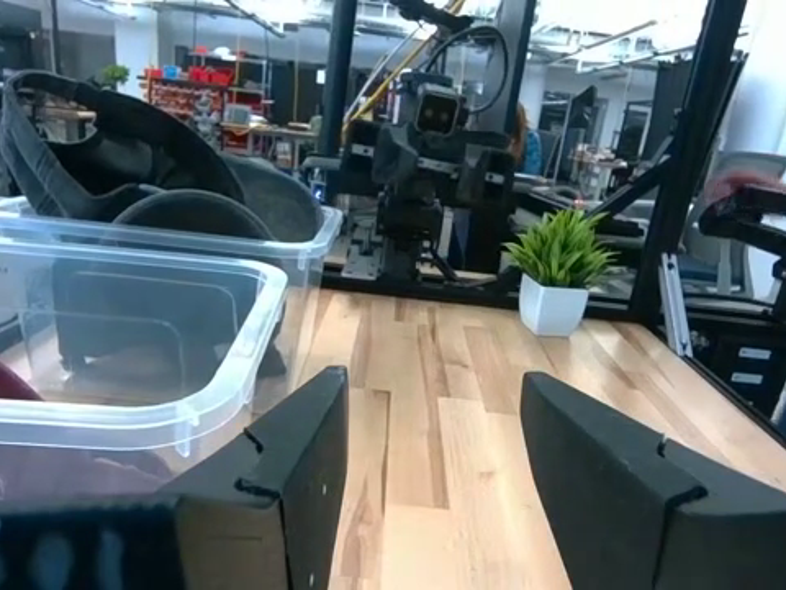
Give me the range from the camera to the small green plant at [559, 254]. In cm, please. Just the number. Answer: 65.0
Is the small green plant at [559, 254] more than 4.7 centimetres in width? (yes/no) Answer: Yes
